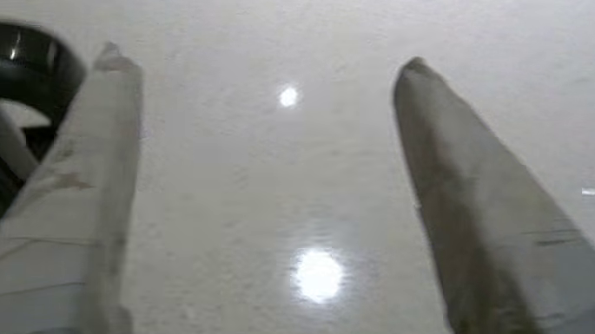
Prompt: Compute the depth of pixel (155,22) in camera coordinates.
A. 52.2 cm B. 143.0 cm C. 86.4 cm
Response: A. 52.2 cm

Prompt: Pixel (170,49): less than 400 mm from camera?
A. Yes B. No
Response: B. No

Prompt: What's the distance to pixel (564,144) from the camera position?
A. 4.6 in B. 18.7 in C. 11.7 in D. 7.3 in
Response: B. 18.7 in

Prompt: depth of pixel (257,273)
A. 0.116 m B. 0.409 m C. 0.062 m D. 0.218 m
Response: B. 0.409 m

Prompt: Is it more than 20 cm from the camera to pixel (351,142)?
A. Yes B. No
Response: A. Yes

